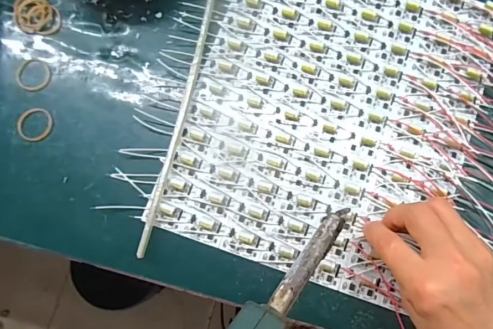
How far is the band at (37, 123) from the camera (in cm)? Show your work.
Endpoints: (16, 125), (53, 125)
Actual size: about 3.3 cm
Apparent size = 53 - 16 = 37 px
Focal length: about 380 px
Depth = focal length * actual size / apparent size = 380 * 3.3 / 37 = 33.9 cm
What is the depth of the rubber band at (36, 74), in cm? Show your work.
Endpoints: (16, 75), (51, 75)
Actual size: about 3.2 cm
Apparent size = 51 - 16 = 35 px
Depth = focal length * actual size / apparent size = 380 * 3.2 / 35 = 34.7 cm
